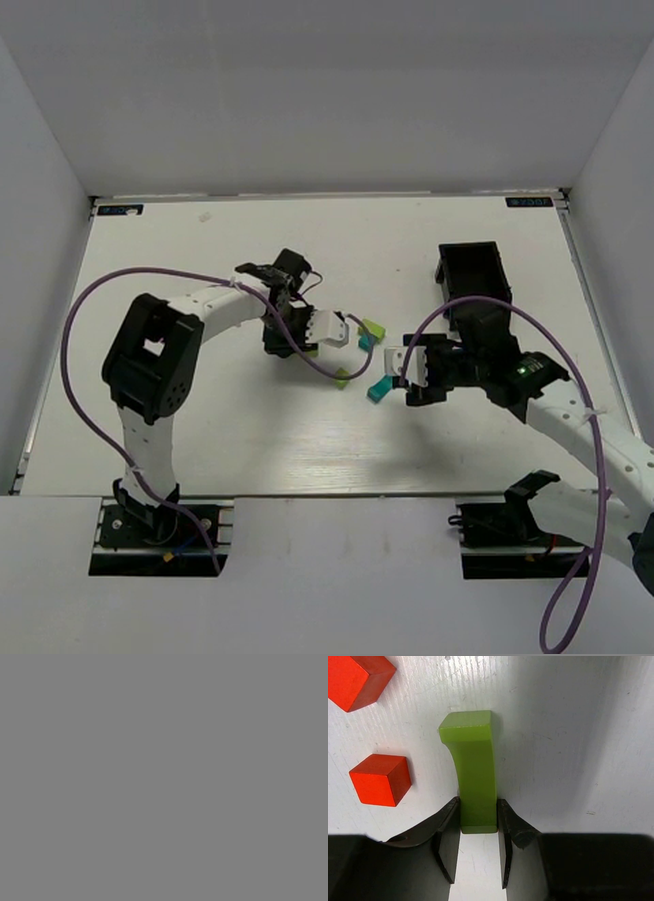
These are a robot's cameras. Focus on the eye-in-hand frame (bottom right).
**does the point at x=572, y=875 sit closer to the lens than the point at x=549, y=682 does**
Yes

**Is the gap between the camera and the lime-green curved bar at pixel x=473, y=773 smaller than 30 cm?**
Yes

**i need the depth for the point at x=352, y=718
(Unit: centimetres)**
12.5 cm

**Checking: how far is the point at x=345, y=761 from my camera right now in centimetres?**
14.4 cm

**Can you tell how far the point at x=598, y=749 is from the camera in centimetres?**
12.0 cm

